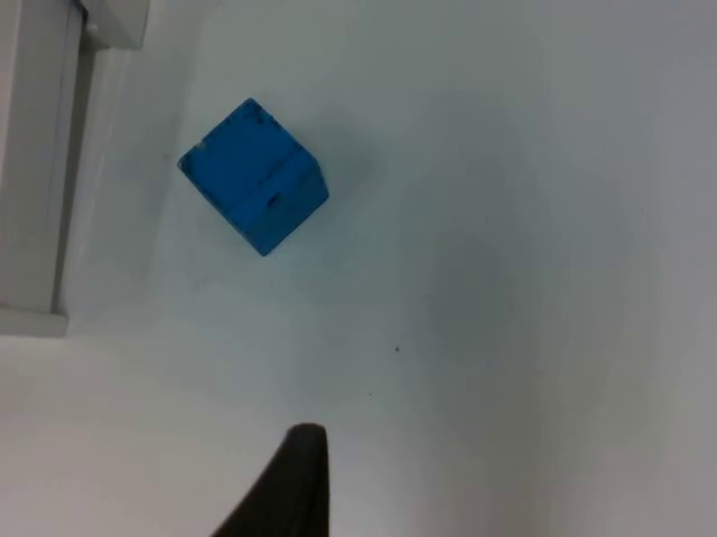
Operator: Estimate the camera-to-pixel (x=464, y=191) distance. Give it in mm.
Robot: 365
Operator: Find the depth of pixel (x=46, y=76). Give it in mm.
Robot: 335
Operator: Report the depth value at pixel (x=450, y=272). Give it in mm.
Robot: 355
